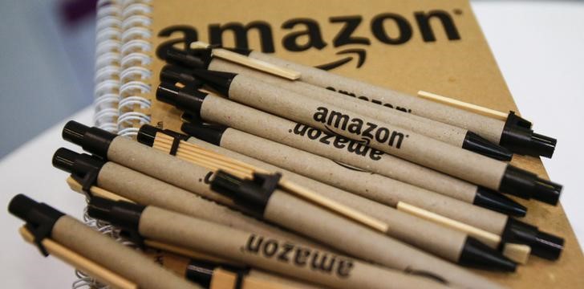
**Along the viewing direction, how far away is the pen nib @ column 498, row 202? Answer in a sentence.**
In camera coordinates, the pen nib @ column 498, row 202 has a depth of 27.7 cm.

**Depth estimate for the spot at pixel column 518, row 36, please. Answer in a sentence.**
The range from the camera to the spot at pixel column 518, row 36 is 38.0 cm.

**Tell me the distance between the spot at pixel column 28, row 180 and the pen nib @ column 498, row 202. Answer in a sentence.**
From the spot at pixel column 28, row 180 to the pen nib @ column 498, row 202 it is 18.8 cm.

